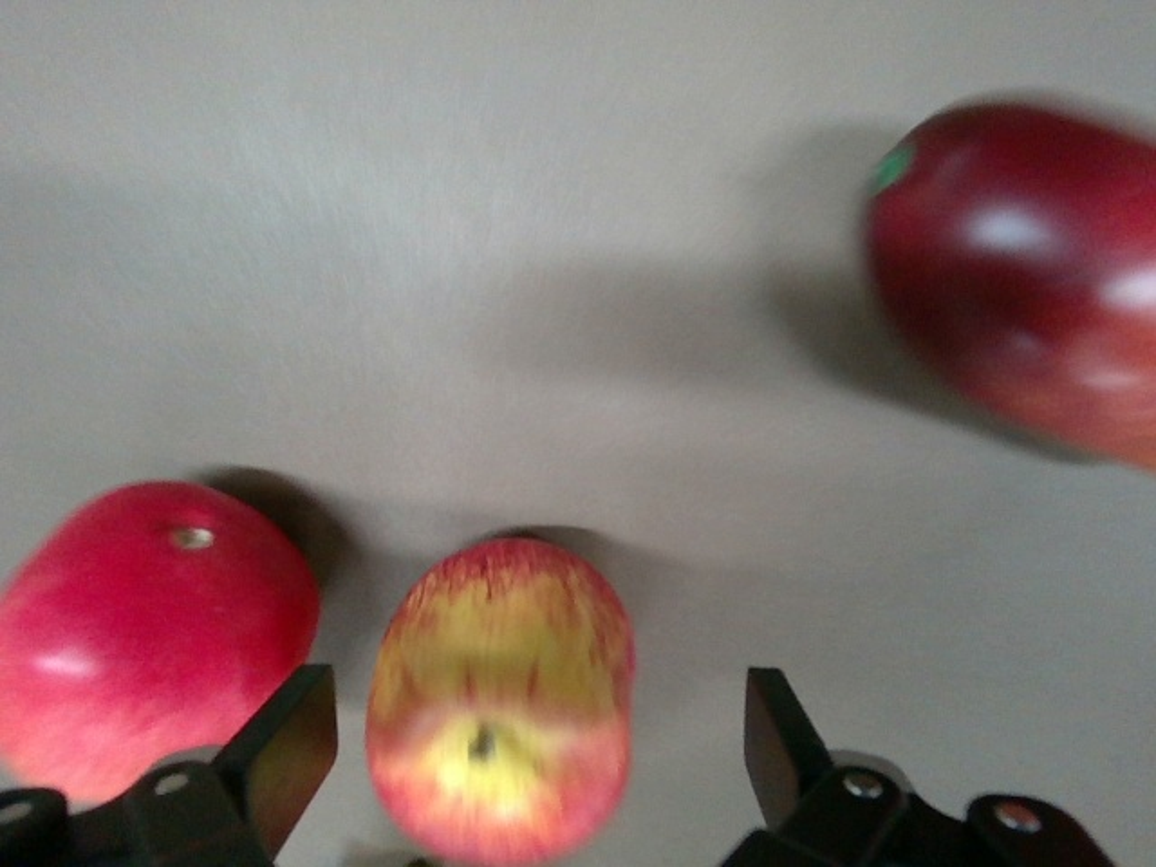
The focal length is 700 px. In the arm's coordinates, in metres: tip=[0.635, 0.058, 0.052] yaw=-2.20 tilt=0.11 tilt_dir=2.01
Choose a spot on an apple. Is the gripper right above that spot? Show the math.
Apple: at (501, 694)
Where the gripper would land: (539, 705)
Error right in the picture ≈ -0.006 m
Error up in the picture ≈ 0.009 m
Picture right, in the arm's axes = (cos(yaw), sin(yaw)) = (cos(-2.20), sin(-2.20)) = (-0.589, -0.808)
Picture up, in the arm's axes = (-sin(yaw), cos(yaw)) = (0.808, -0.589)
Move = error right × picture right + error up × picture up = -0.006 × (-0.589, -0.808) + 0.009 × (0.808, -0.589) = (0.011, 0.000) m
Goal = tip + move = (0.635, 0.058) + (0.011, 0.000) = (0.646, 0.058) m
Distance to move = √(0.011² + 0.000²) = 0.011 m
Lined up (within 0.02 m)? 0.011 < 0.02, so yes
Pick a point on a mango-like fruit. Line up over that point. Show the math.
Mango-like fruit: at (1030, 270)
Where the gripper would land: (539, 705)
Error right in the picture ≈ 0.100 m
Error up in the picture ≈ 0.097 m
Picture right, in the arm's axes = (cos(yaw), sin(yaw)) = (cos(-2.20), sin(-2.20)) = (-0.589, -0.808)
Picture up, in the arm's axes = (-sin(yaw), cos(yaw)) = (0.808, -0.589)
Move = error right × picture right + error up × picture up = 0.100 × (-0.589, -0.808) + 0.097 × (0.808, -0.589) = (0.019, -0.138) m
Goal = tip + move = (0.635, 0.058) + (0.019, -0.138) = (0.654, -0.080) m
Distance to move = √(0.019² + (-0.138)²) = 0.139 m
Lined up before moving (within 0.02 m)? 0.139 ≥ 0.02, so no
